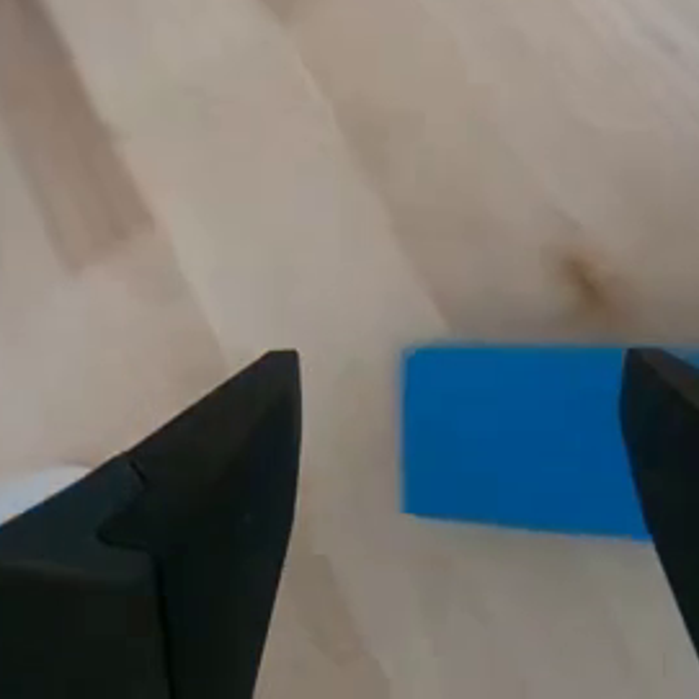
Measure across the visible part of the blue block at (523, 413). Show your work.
Real size ~ 3.0 cm
Edges: (523, 346), (523, 527)
Apparent size = 527 - 346 = 181 px
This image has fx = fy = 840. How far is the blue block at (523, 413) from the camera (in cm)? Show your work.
Depth = focal length * real size / apparent size = 840 * 3.0 / 181 = 13.9 cm
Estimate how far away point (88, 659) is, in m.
0.048
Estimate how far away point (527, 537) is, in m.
0.152
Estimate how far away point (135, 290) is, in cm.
18.3
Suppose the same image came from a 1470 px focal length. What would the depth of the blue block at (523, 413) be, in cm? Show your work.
Depth = focal length * real size / apparent size = 1470 * 3.0 / 181 = 24.4 cm
